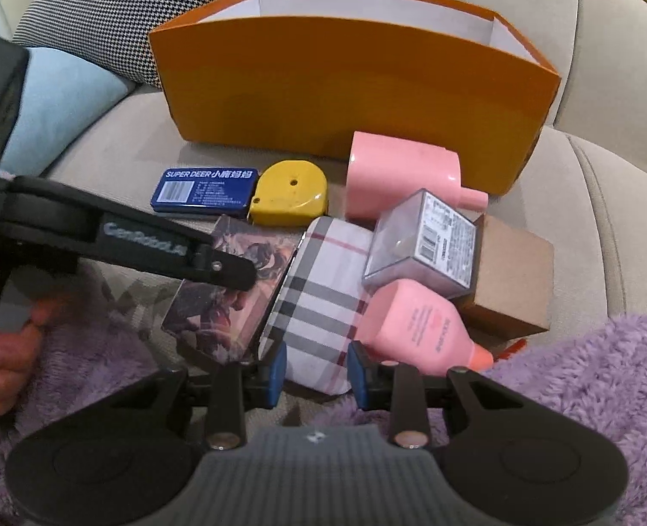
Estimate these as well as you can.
How far does the camera sit from the brown cardboard box at (512, 275), in mm? Answer: The distance between the lens and the brown cardboard box at (512, 275) is 153 millimeters.
Depth reading at the pink cylindrical container at (403, 172), in mm? Answer: The distance from the camera to the pink cylindrical container at (403, 172) is 181 millimeters.
Does the blue SUPER DEER tin at (206, 191) sit beyond the 310 millimeters mark from the camera? Answer: No
Compare pixel (89, 176) with the yellow tape measure at (292, 193): which one is closer to the camera? Answer: When pixel (89, 176) and the yellow tape measure at (292, 193) are compared by distance to the camera, the closer is the yellow tape measure at (292, 193).
The pink bottle at (409, 326) is how far from the camera, in mm? Answer: In camera coordinates, the pink bottle at (409, 326) has a depth of 139 millimeters.
From where this photo was taken, how far away is the plaid case at (319, 300), in mm? Answer: Measured from the camera, the plaid case at (319, 300) is 170 millimeters away.
What is the Euclidean distance between the blue SUPER DEER tin at (206, 191) and the brown cardboard box at (512, 275), in mm? Answer: The distance from the blue SUPER DEER tin at (206, 191) to the brown cardboard box at (512, 275) is 213 millimeters.
Distance, the pink cylindrical container at (403, 172) to the pink bottle at (409, 326), in mm? Answer: From the pink cylindrical container at (403, 172) to the pink bottle at (409, 326) it is 93 millimeters.
